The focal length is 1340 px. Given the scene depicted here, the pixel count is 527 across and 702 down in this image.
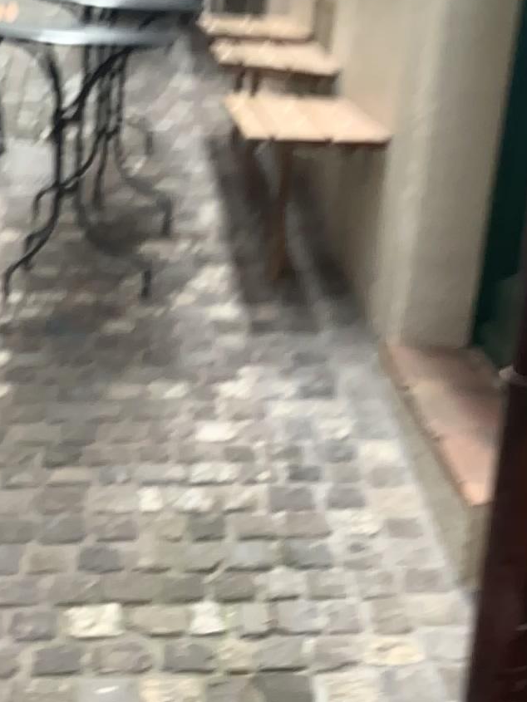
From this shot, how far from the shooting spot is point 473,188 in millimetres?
3355

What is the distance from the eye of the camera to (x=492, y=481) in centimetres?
212

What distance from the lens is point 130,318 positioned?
3.73 metres

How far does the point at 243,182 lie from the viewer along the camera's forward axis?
15.7 feet

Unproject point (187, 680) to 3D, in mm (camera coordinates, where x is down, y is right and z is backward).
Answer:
(569, -132, -2293)

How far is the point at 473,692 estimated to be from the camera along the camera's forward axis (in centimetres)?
220

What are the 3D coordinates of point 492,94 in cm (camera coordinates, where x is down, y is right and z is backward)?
(-63, 56, -333)

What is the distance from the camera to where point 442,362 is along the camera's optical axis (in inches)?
130

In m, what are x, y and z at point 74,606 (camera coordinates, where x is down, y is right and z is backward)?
(0.48, -0.35, -2.47)

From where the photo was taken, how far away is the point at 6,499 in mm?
2806

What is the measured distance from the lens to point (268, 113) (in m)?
3.82

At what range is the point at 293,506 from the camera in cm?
282
